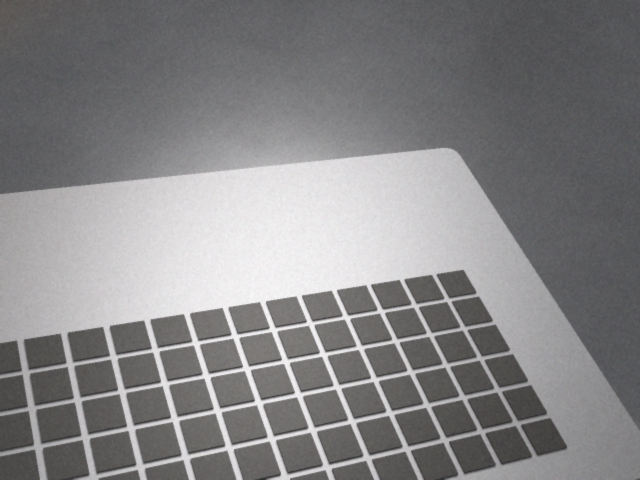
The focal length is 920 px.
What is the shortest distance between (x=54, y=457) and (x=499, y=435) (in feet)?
0.640

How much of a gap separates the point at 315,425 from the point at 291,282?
0.277ft

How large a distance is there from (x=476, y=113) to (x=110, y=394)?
0.327 meters

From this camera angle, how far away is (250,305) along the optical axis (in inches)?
17.65

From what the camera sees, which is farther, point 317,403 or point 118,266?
point 118,266

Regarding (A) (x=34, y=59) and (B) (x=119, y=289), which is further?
(A) (x=34, y=59)

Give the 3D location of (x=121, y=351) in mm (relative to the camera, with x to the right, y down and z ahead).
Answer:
(-90, 50, 416)

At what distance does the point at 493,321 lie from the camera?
47.0cm

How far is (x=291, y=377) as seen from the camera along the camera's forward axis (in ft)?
1.391

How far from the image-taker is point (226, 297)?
450 mm

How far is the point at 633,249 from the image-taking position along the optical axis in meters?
0.546

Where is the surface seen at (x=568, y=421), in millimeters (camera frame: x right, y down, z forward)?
(117, 85, 434)

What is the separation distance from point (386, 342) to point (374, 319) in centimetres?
1.4

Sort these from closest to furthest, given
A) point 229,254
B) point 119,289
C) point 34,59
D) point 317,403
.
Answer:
point 317,403 < point 119,289 < point 229,254 < point 34,59

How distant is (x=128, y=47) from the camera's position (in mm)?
599

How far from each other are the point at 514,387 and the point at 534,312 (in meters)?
0.053

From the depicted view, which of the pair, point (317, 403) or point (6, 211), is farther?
point (6, 211)

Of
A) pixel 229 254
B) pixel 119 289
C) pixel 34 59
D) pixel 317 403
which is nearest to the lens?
pixel 317 403

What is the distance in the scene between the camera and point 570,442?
426mm

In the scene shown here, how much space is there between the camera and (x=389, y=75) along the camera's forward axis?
2.062ft

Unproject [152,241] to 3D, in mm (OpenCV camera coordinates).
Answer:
(-85, 1, 468)

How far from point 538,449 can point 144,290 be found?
0.199 metres

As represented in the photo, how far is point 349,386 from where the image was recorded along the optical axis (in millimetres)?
426
